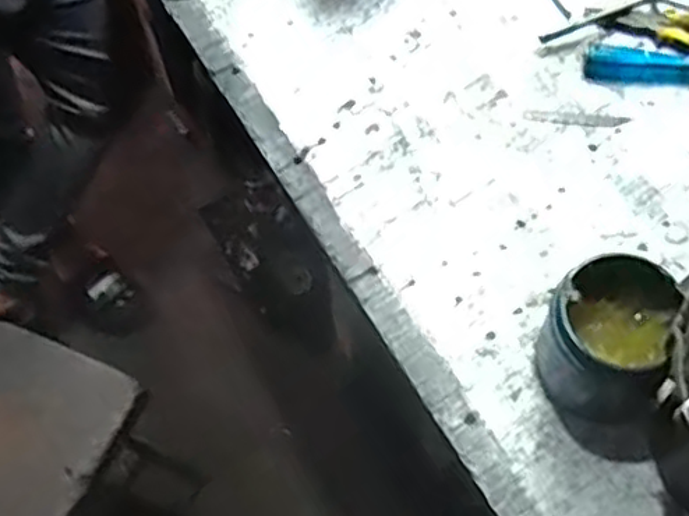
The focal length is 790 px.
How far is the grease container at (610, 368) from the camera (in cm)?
57.2
